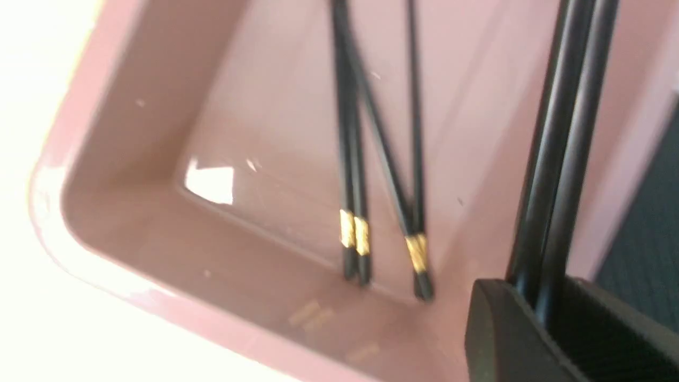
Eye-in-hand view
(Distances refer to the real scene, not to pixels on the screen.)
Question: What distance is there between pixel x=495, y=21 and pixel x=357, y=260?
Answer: roughly 17.4 centimetres

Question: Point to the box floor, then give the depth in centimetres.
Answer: x=264, y=132, 29.3 centimetres

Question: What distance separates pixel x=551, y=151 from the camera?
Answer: roughly 10.9 centimetres

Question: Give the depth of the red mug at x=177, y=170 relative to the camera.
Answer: no red mug in view

